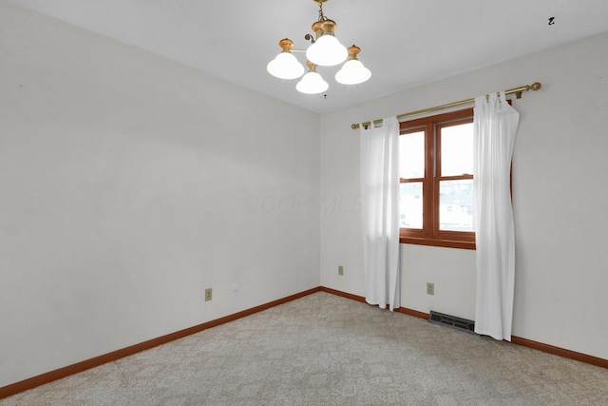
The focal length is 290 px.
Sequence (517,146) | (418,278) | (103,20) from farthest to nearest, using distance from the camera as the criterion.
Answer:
(418,278), (517,146), (103,20)

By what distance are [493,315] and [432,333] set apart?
1.86ft

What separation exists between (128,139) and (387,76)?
2545mm

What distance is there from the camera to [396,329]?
291 centimetres

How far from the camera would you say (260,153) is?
3.45 m

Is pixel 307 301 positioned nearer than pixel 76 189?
No

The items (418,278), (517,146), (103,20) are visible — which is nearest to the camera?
(103,20)

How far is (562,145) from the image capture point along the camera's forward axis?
7.86 feet

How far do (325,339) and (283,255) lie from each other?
1.27m

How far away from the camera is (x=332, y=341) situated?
8.71ft

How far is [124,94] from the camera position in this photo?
7.88 ft

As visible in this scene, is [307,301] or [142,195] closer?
[142,195]

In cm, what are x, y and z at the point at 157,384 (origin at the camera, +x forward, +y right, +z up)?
(203, -104, -128)

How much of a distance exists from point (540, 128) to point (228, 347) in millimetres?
3345

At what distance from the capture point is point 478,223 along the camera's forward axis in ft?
8.99

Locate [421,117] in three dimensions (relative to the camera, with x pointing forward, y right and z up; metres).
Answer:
(3.24, 1.33, 0.97)

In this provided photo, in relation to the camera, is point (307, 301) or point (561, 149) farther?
point (307, 301)

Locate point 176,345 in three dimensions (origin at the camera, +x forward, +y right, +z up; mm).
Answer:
(2584, -1152, -1285)

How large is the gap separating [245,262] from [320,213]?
1401 millimetres

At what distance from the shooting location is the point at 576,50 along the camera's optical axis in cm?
234

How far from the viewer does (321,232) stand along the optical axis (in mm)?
4191

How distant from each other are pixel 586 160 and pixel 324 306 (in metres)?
2.89

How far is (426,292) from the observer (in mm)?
3191
